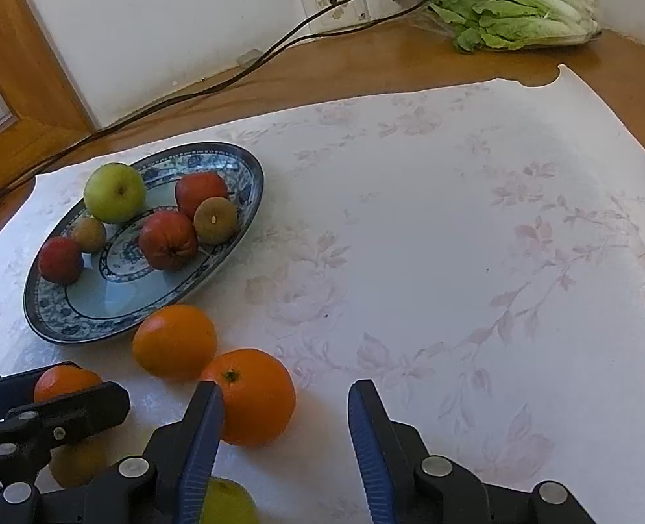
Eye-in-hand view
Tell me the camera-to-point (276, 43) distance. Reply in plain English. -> Measured from the camera, point (276, 43) is 49.1 cm away.
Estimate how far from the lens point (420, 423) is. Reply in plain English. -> Measured from the camera, point (420, 423) is 13.0 cm away.
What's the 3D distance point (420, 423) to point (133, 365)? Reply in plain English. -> The segment joining point (420, 423) and point (133, 365) has a length of 13.4 cm.
